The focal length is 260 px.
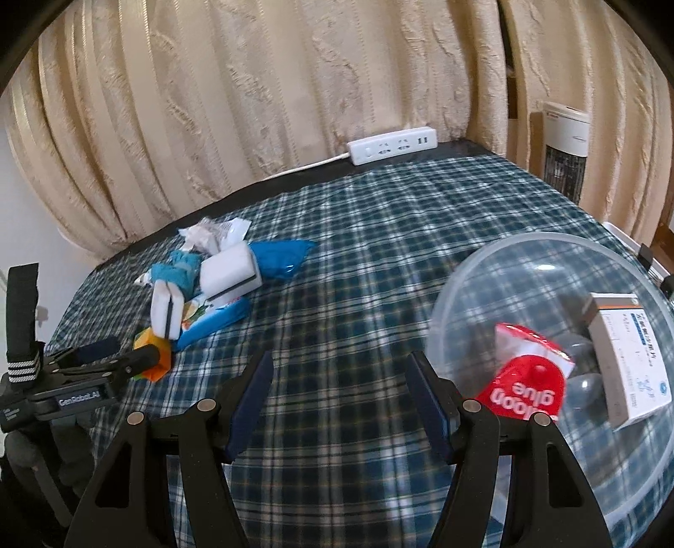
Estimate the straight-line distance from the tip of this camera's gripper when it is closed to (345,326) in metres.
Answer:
0.069

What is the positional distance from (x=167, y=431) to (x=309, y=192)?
1.328 ft

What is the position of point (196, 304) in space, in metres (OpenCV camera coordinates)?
(-0.143, 0.019, 0.236)

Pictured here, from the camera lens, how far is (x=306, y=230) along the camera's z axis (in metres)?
0.320

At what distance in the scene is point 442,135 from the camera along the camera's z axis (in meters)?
0.458

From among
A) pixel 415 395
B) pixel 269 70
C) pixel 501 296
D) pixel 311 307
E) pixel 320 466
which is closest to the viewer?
pixel 415 395

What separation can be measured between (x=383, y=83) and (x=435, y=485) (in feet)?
1.855

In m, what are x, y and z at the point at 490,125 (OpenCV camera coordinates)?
(0.305, -0.320, 0.378)

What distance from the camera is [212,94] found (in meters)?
0.344

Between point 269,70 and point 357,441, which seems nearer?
point 357,441

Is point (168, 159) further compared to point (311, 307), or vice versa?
point (168, 159)

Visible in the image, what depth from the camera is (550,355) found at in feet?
0.357

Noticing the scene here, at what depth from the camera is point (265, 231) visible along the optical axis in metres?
0.352

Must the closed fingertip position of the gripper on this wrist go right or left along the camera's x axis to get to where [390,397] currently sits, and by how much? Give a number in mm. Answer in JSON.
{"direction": "right", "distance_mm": 32}

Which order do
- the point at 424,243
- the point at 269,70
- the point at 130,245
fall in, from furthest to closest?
the point at 130,245 → the point at 269,70 → the point at 424,243

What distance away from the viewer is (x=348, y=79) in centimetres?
36.9

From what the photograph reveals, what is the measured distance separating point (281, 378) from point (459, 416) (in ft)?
0.460

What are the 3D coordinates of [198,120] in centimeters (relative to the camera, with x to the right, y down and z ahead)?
(-27.5, -32.4, 37.9)

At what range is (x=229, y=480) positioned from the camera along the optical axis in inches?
4.94

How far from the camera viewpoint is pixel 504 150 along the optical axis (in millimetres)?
405

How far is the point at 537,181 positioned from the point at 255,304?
1.392 ft

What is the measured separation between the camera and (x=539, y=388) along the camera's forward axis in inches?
3.95

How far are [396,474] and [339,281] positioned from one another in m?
0.165

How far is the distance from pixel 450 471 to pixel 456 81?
1.960 ft

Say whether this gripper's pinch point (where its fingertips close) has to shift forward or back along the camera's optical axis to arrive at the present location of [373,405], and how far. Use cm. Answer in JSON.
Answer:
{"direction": "forward", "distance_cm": 1.9}

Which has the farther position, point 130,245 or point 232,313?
point 130,245

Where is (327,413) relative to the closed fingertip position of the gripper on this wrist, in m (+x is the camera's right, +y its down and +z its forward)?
(-0.008, 0.045, 0.022)
